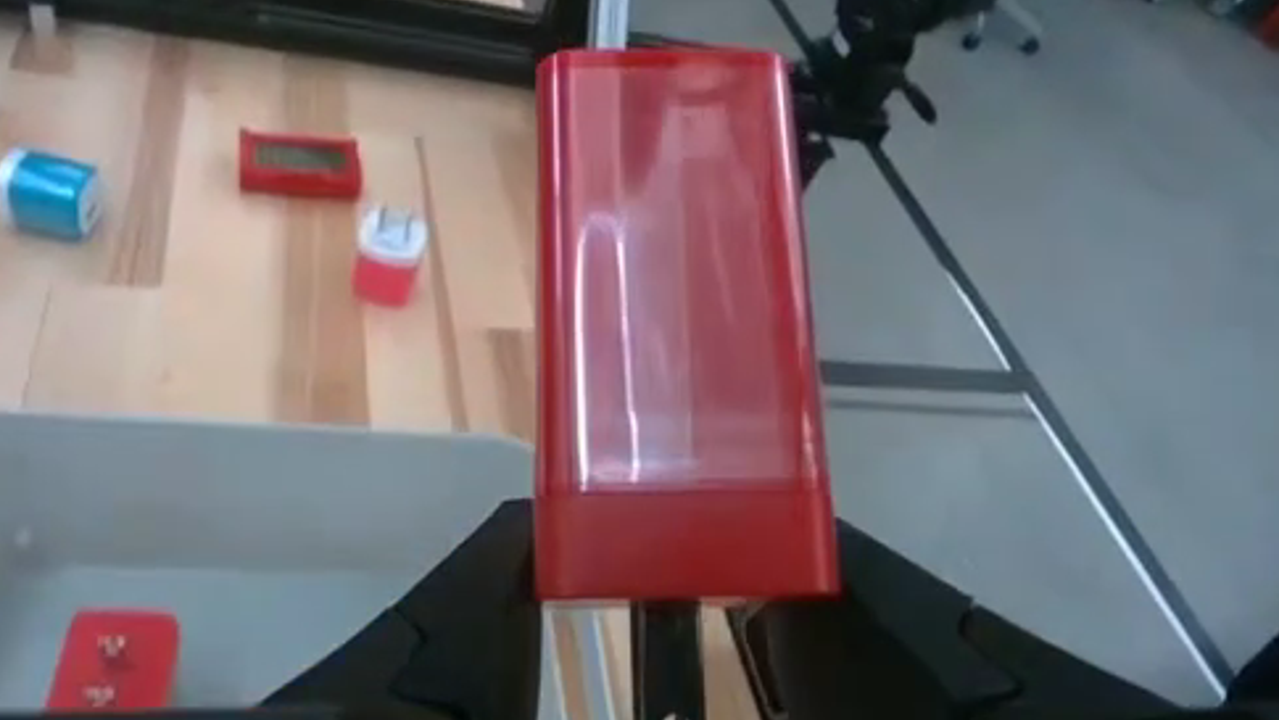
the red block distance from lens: 81 mm
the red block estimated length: 56 mm
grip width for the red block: 26 mm
